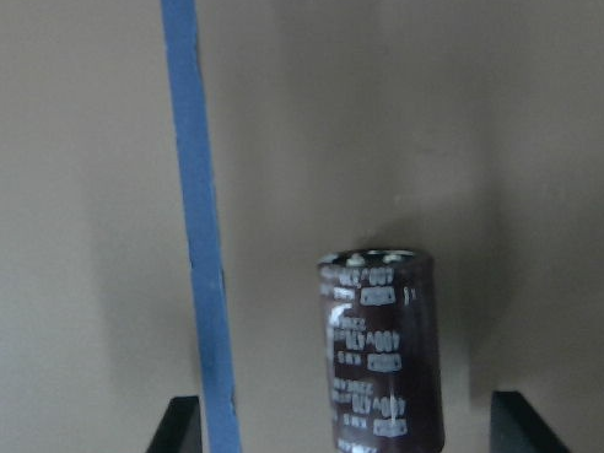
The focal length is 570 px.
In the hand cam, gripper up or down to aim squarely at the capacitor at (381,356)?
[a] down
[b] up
[b] up
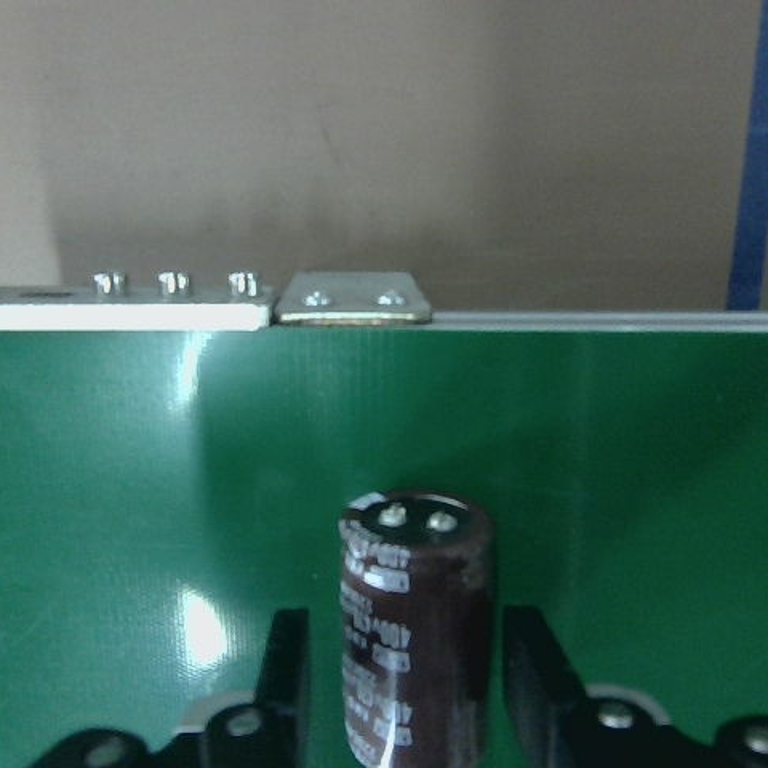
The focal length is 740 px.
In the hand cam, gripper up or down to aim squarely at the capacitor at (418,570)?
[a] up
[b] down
[a] up
